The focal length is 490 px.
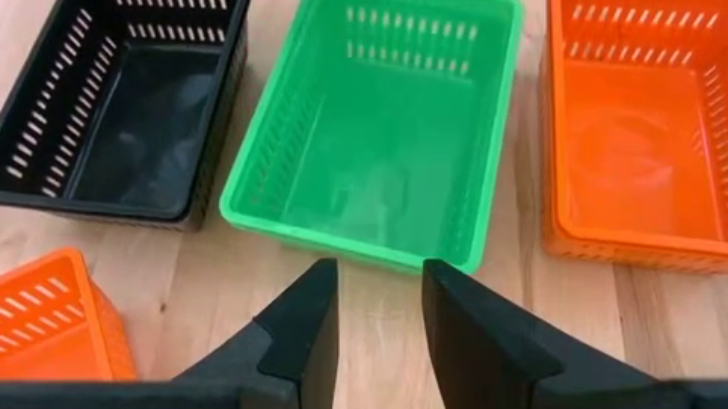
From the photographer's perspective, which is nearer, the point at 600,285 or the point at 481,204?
the point at 481,204

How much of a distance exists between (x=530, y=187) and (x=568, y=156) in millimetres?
30

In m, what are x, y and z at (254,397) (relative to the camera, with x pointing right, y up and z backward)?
(-0.010, -0.017, -0.043)

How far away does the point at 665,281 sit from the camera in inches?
10.45

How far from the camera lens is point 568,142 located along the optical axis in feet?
0.970

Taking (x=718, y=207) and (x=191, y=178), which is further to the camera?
(x=718, y=207)

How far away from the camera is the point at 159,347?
254 millimetres

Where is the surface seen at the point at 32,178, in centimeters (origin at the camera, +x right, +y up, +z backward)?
(-18.5, 1.4, -25.9)

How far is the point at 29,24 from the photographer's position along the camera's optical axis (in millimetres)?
345

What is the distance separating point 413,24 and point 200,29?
138 millimetres

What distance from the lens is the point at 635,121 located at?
11.78 inches

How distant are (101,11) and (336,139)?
0.173 m

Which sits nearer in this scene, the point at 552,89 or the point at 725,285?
the point at 552,89

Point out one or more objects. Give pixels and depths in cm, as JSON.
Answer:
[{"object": "black basket", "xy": [112, 91], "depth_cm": 31.5}]

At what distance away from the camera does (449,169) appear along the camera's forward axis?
291 mm

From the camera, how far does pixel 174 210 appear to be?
227 mm

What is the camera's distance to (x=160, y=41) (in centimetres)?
32.2

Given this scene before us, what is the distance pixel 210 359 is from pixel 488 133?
0.674 ft
